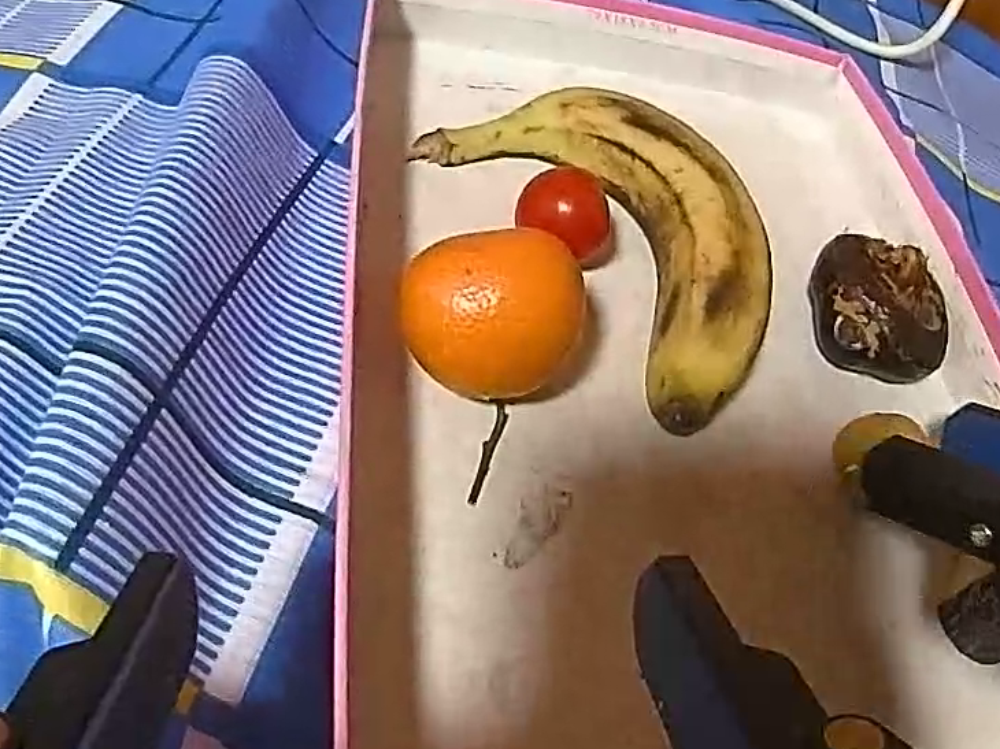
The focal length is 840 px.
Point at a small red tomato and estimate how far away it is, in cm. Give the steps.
Pixel: (559, 201)
Endpoints: (527, 183), (609, 233)
Apparent span = sqrt((609 - 527)^2 + (233 - 183)^2) = 96 px
Physical span: about 2.5 cm
Distance from the camera = focal length * physical span / apparent span = 840 * 2.5 / 96 = 21.9 cm
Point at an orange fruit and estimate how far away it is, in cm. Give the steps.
Pixel: (491, 307)
Endpoints: (400, 314), (584, 314)
Apparent span = 584 - 400 = 184 px
Physical span: about 3.9 cm
Distance from the camera = focal length * physical span / apparent span = 840 * 3.9 / 184 = 17.8 cm
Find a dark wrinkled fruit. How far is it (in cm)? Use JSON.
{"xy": [871, 295], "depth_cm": 20.8}
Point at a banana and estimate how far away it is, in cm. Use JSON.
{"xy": [689, 201], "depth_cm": 21.6}
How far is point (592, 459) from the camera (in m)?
0.190
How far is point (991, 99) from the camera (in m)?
0.376
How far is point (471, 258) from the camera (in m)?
0.174
